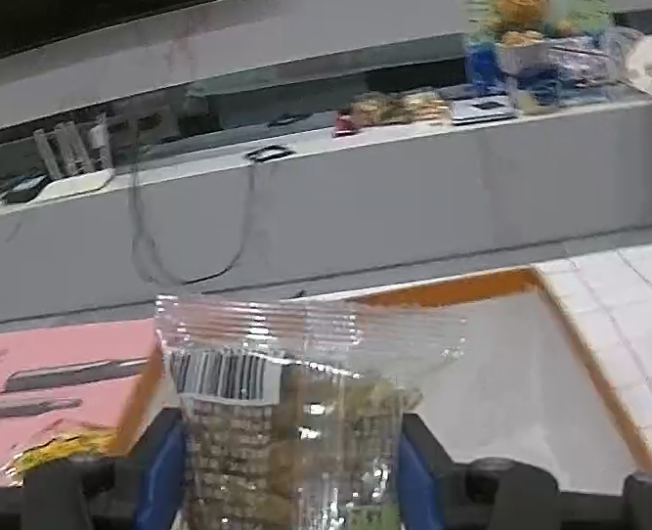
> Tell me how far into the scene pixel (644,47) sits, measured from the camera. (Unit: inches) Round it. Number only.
61
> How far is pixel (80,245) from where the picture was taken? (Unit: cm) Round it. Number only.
172
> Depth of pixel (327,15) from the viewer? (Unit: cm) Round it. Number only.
173
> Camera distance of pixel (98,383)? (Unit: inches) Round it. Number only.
23
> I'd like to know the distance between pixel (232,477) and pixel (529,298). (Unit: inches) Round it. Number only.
11
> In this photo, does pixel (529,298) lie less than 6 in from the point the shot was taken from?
No.
